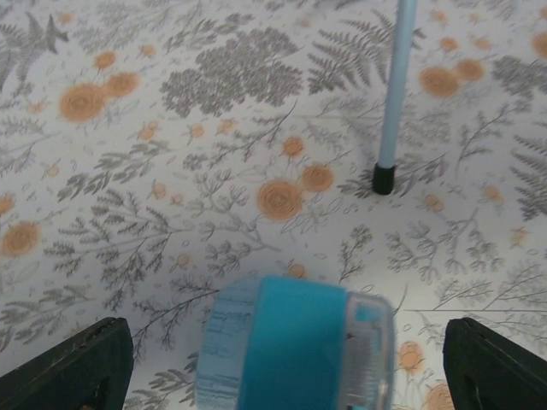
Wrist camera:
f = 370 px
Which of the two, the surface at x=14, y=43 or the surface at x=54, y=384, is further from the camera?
The surface at x=14, y=43

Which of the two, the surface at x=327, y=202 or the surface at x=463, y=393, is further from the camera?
The surface at x=327, y=202

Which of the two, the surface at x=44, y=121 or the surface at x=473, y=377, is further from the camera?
The surface at x=44, y=121

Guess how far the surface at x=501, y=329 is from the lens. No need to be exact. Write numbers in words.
Twenty-nine centimetres

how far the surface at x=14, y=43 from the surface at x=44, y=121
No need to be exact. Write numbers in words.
Eleven centimetres

